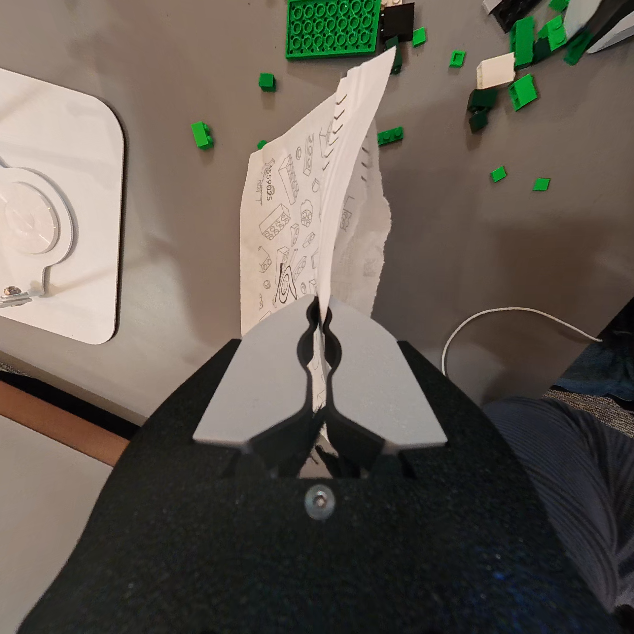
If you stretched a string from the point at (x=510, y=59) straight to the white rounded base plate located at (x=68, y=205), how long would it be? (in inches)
14.5
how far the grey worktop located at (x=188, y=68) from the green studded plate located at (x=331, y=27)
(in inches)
4.4
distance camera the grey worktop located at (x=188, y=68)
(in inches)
8.1
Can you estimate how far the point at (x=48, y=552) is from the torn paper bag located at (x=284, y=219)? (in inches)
19.6
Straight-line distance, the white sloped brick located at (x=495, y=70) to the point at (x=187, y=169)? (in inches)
9.4
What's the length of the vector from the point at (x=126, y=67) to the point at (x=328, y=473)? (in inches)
16.5
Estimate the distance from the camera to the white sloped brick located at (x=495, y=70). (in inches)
7.0
